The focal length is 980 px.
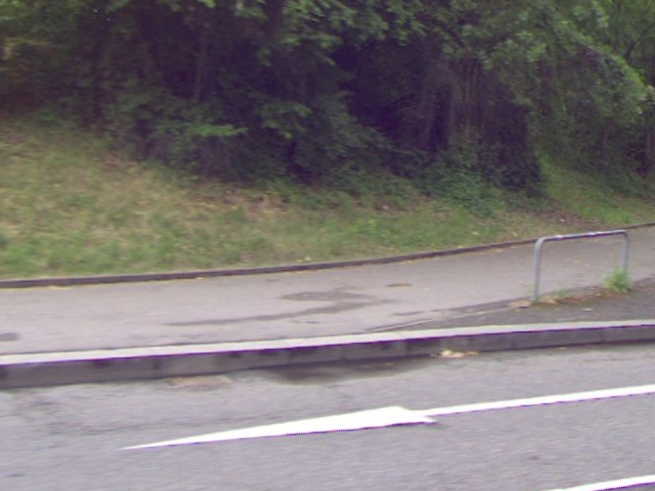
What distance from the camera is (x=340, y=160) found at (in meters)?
15.5

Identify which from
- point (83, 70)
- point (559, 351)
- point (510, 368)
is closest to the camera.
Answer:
point (510, 368)

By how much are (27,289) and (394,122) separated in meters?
12.4

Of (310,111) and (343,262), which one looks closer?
(343,262)

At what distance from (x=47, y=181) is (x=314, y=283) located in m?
3.61

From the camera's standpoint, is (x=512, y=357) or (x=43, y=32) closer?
(x=512, y=357)

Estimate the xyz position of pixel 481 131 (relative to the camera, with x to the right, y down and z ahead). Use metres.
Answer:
(3.18, -2.25, 19.99)

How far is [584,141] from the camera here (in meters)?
27.2

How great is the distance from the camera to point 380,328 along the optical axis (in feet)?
27.3

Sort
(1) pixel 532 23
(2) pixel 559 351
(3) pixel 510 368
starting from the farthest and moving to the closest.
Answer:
(1) pixel 532 23 > (2) pixel 559 351 > (3) pixel 510 368

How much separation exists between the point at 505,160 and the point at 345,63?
466cm

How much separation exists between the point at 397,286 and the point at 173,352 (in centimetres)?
337

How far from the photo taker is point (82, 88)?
535 inches

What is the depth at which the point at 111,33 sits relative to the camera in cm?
1324

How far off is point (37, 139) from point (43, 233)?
2072 millimetres

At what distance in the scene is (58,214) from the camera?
11.2 metres

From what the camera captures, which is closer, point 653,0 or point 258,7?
point 258,7

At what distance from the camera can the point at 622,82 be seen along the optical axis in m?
18.4

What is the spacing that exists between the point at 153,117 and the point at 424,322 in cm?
590

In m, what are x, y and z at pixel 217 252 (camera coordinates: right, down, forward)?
(-1.26, 0.07, 11.53)

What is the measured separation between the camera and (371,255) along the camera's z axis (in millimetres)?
12529

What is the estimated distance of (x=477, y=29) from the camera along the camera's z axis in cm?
1636

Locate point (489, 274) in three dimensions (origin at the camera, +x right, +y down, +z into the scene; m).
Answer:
(1.87, 0.32, 11.26)
